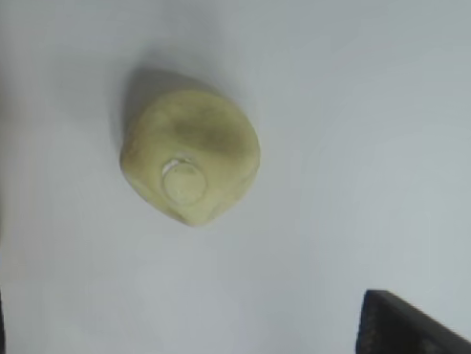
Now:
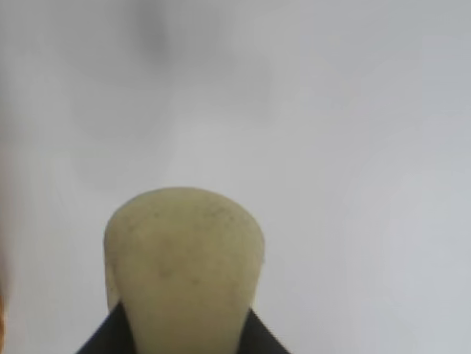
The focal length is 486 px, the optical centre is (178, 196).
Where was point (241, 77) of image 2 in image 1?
[220, 14]
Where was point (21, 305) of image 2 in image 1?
[12, 241]
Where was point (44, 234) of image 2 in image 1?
[36, 170]
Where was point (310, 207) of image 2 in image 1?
[283, 141]
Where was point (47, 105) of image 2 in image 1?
[41, 42]
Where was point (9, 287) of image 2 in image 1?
[1, 223]
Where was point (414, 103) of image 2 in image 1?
[375, 41]
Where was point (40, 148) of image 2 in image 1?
[34, 84]
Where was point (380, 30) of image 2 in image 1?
out of view
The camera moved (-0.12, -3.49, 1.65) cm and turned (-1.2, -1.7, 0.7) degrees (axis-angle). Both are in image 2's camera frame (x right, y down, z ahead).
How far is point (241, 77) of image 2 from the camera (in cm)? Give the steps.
In image 1: (220, 14)
Lens distortion: small
Corrected for the turn = (220, 14) rotated by (1.2, 1.7, -0.7) degrees = (233, 1)
Parallax in y = 1 - 77 = -76 px
Pixels from centre = 1 - 196 = -195 px
Depth = (focal length * move down - pixels from centre * move ahead) / parallax = (486 * (-3.49) - (-195) * 1.65) / (-76) = (-1696.14 - (-321.75)) / (-76) = -1374.39 / (-76) = 18.1 cm
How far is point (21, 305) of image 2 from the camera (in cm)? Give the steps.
In image 1: (12, 241)
Lens distortion: small
Corrected for the turn = (12, 241) rotated by (1.2, 1.7, -0.7) degrees = (29, 232)
Parallax in y = 232 - 305 = -73 px
Pixels from centre = 232 - 196 = 36 px
Depth = (focal length * move down - pixels from centre * move ahead) / parallax = (486 * (-3.49) - 36 * 1.65) / (-73) = (-1696.14 - 59.4) / (-73) = -1755.54 / (-73) = 24.0 cm
